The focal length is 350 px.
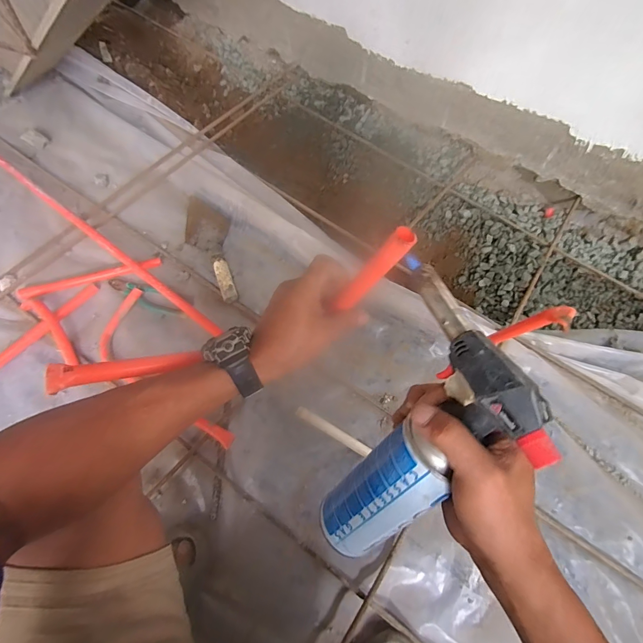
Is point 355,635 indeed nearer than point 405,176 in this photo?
Yes

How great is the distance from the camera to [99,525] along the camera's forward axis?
12.97 inches

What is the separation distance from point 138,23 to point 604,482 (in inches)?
77.06

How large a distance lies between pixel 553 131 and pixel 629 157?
17.4 cm

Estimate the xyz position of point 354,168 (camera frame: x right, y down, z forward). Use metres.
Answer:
(0.097, -0.449, 1.022)

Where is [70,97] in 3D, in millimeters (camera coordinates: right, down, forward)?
(-769, -687, 1066)

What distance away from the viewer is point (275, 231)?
865 mm

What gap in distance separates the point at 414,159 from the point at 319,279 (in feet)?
2.85

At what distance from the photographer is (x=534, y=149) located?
0.91 metres

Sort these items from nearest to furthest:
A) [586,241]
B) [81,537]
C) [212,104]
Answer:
[81,537], [586,241], [212,104]

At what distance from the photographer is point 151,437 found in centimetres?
30.8

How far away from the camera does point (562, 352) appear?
0.77 meters

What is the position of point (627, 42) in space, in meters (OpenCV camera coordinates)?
(0.603, -0.549, 0.684)

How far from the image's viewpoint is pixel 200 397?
0.33 meters

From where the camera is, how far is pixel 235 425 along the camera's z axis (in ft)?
2.34

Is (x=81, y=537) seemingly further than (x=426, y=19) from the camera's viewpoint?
No

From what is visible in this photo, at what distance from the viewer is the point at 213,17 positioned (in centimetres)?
126.8

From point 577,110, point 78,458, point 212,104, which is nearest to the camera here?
point 78,458

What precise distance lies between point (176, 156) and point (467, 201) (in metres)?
0.81

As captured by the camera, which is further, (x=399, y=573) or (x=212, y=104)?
(x=212, y=104)

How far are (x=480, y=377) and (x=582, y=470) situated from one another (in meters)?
0.61

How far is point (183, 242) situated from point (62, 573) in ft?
2.40

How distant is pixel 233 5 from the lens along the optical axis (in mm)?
1177
